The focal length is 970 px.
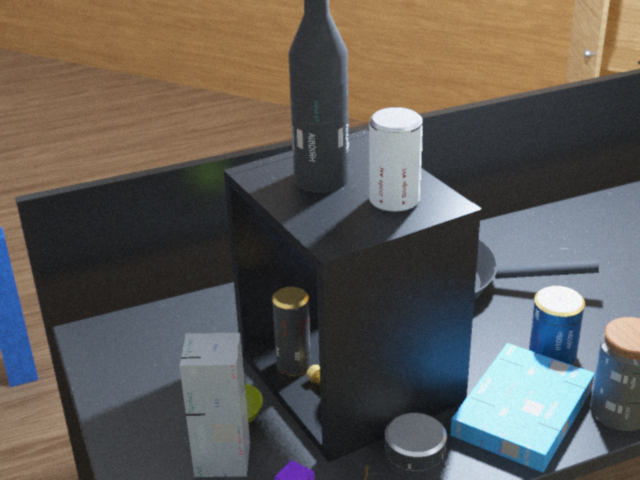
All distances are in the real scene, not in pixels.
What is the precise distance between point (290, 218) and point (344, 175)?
11.1 centimetres

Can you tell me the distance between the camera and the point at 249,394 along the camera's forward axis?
56.85 inches

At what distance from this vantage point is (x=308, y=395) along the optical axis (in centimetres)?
143.8

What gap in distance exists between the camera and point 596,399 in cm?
138.6

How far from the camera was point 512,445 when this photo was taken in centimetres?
132.6

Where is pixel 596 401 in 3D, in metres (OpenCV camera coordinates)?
(0.395, 0.231, 1.387)

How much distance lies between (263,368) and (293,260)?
0.566ft

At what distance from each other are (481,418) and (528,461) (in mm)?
87

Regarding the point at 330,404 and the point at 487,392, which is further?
the point at 487,392

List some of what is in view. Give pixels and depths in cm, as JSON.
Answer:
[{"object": "can", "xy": [557, 324], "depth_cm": 145.0}]

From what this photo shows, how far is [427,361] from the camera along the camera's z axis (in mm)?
1353

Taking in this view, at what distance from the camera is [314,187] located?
130.9 centimetres

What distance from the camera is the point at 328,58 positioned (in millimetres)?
1213

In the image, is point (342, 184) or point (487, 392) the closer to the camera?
point (342, 184)

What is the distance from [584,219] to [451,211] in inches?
27.38

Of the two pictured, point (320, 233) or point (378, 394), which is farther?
point (378, 394)

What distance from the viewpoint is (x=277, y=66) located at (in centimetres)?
409.8

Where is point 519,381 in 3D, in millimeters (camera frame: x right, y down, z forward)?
(294, 208, 1427)
